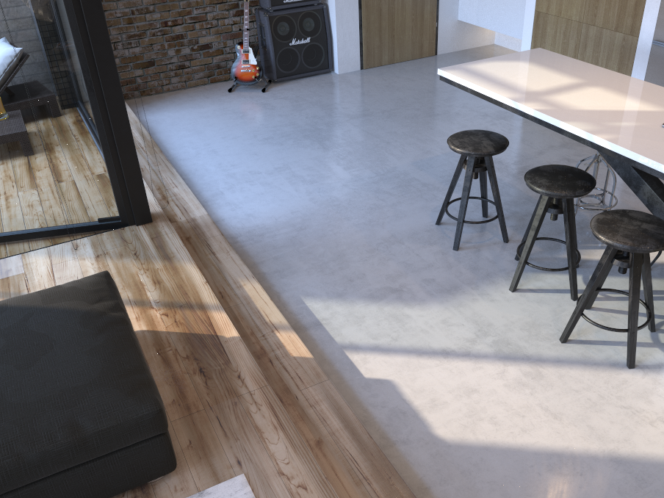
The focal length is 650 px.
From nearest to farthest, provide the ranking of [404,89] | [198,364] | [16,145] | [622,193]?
1. [198,364]
2. [16,145]
3. [622,193]
4. [404,89]

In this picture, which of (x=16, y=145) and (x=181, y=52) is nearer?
(x=16, y=145)

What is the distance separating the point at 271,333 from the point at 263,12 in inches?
176

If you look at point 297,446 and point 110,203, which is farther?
point 110,203

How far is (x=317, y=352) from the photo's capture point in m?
3.22

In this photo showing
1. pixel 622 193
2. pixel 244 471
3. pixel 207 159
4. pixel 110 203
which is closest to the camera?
pixel 244 471

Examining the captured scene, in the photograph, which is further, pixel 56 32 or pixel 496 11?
pixel 496 11

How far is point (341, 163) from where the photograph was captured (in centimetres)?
512

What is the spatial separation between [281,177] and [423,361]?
2.29m

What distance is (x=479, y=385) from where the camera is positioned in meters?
2.96

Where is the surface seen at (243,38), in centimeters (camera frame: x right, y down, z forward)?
(-89, -212, 666)

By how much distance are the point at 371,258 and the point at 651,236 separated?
1616 millimetres

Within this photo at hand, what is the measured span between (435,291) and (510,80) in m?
1.32

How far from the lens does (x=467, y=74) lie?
12.9 ft

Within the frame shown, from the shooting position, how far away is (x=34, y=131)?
366 cm

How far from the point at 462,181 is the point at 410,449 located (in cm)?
254

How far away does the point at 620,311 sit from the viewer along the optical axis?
3.36 metres

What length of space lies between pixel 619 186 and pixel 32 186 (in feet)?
12.6

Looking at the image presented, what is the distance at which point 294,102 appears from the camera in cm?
639

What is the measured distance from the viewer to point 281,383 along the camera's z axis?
9.52 feet

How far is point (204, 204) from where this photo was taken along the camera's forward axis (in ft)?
15.2

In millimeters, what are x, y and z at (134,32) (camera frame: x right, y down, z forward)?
(-1915, -2101, 6431)

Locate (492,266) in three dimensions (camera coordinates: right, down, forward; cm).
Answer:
(94, 10, 378)
